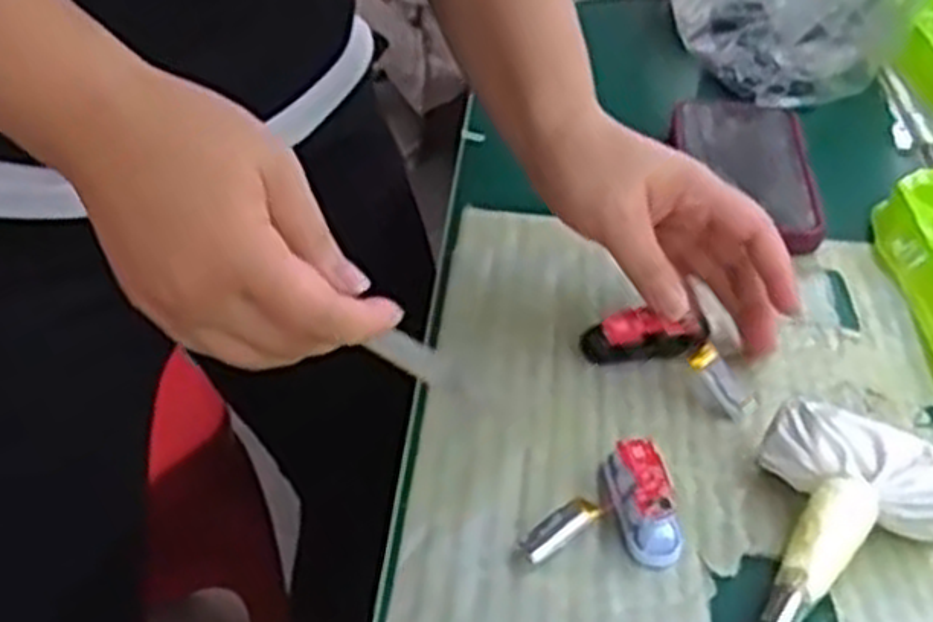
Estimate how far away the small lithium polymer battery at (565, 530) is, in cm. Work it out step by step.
Edges: (525, 556), (592, 502)
Actual size ~ 3.4 cm
Apparent size = sqrt((592 - 525)**2 + (556 - 502)**2) = 86 px
Focal length ~ 1130 px
Distance = focal length * actual size / apparent size = 1130 * 3.4 / 86 = 44.7 cm
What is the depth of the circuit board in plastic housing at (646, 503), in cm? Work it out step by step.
Edges: (624, 439), (664, 568)
Actual size ~ 5.6 cm
Apparent size = sqrt((664 - 624)**2 + (568 - 439)**2) = 135 px
Distance = focal length * actual size / apparent size = 1130 * 5.6 / 135 = 46.9 cm
